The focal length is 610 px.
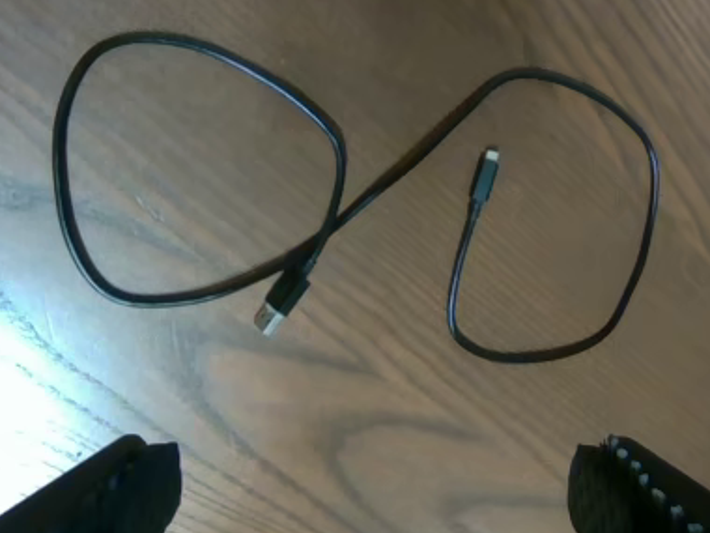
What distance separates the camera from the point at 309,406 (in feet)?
1.06

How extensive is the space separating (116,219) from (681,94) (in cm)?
32.7

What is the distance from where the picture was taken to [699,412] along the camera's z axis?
42.1 cm

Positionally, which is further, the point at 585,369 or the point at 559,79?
the point at 585,369

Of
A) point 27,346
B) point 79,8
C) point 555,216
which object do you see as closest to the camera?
point 79,8

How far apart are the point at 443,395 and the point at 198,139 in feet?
0.64

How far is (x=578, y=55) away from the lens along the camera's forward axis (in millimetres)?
331

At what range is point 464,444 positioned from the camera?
1.185 feet

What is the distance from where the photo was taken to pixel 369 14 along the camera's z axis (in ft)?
0.95

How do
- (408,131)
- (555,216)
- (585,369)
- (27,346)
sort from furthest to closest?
(585,369), (555,216), (408,131), (27,346)

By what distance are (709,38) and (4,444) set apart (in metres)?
0.44

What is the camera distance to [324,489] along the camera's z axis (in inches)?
13.28

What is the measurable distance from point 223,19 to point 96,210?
0.10 m

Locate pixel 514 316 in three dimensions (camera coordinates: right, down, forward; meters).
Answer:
(0.094, 0.030, 0.353)

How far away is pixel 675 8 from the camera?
1.132 feet

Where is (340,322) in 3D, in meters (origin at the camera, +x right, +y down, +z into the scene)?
(-0.007, 0.029, 0.319)

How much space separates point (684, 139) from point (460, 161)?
15.7 cm

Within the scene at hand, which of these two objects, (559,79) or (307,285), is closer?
(307,285)

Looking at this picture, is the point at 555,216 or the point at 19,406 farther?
the point at 555,216

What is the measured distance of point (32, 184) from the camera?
26.1cm

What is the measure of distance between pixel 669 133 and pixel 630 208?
0.05 m

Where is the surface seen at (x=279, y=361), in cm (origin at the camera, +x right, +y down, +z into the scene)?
(-3.8, 4.9, 31.3)

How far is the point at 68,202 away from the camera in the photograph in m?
0.27
